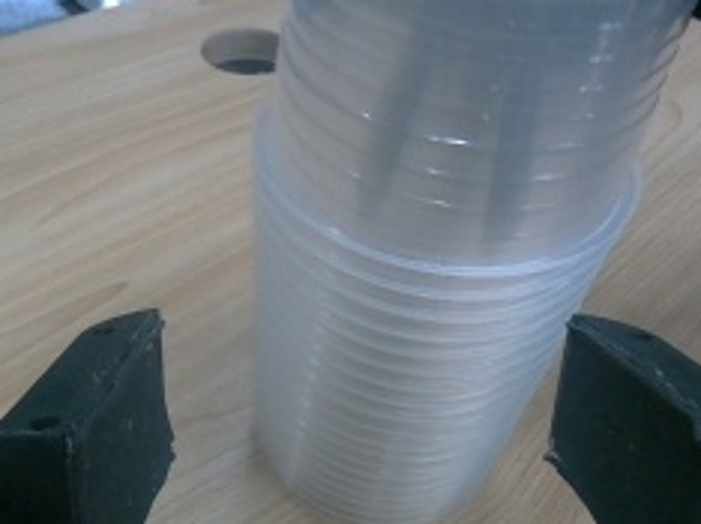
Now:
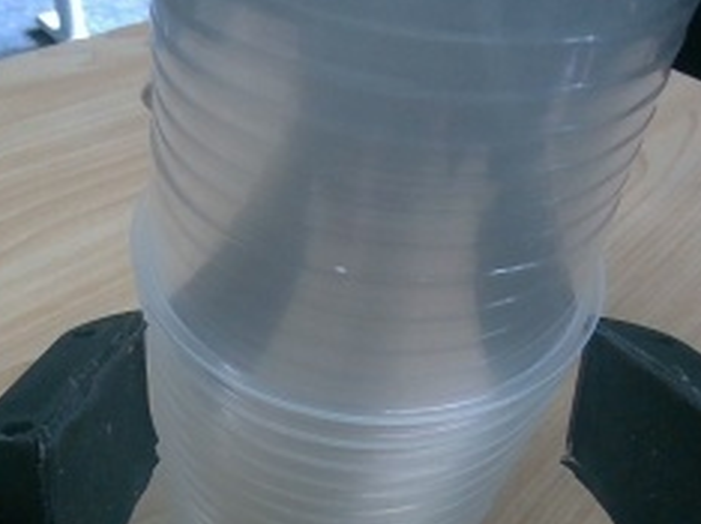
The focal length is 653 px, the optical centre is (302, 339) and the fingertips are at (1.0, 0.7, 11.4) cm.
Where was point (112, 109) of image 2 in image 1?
[174, 63]
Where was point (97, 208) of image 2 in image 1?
[168, 152]
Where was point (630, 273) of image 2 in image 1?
[662, 214]
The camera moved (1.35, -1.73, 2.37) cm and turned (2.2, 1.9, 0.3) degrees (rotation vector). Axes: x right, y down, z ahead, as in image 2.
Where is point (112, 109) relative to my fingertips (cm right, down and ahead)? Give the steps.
Same point in image 1: (174, 63)
Lens distortion: small
With the camera's turn undone = (174, 63) rotated by (-2.2, -1.9, -0.3) degrees = (152, 91)
Parallax in x = 152 − 112 = 40 px
Pixels from centre = 152 − 302 = -150 px
Depth = (focal length × move right − pixels from centre × move ahead) ÷ parallax = (653 × 1.35 − (-150) × 2.37) ÷ 40 = (881.55 − (-355.5)) ÷ 40 = 1237.05 ÷ 40 = 30.9 cm
Right of the camera = (x − centre x) × depth ÷ focal length = (112 − 302) × 30.9 ÷ 653 = -9.0 cm
Down from the camera = (y − centre y) × depth ÷ focal length = (109 − 339) × 30.9 ÷ 653 = -10.9 cm
Offset = (right, down, depth) − fingertips = (-9.0, -10.9, 30.9) − (1.0, 0.7, 11.4) = (-10.0, -11.6, 19.5) cm
Between the fingers? no
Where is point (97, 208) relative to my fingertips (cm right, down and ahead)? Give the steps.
Same point in image 1: (168, 152)
Lens distortion: small
With the camera's turn undone = (168, 152) rotated by (-2.2, -1.9, -0.3) degrees = (146, 178)
Parallax in x = 146 − 97 = 49 px
Pixels from centre = 146 − 302 = -156 px
Depth = (focal length × move right − pixels from centre × move ahead) ÷ parallax = (653 × 1.35 − (-156) × 2.37) ÷ 49 = (881.55 − (-369.72)) ÷ 49 = 1251.27 ÷ 49 = 25.5 cm
Right of the camera = (x − centre x) × depth ÷ focal length = (97 − 302) × 25.5 ÷ 653 = -8.0 cm
Down from the camera = (y − centre y) × depth ÷ focal length = (208 − 339) × 25.5 ÷ 653 = -5.1 cm
Offset = (right, down, depth) − fingertips = (-8.0, -5.1, 25.5) − (1.0, 0.7, 11.4) = (-9.0, -5.8, 14.1) cm
Between the fingers? no
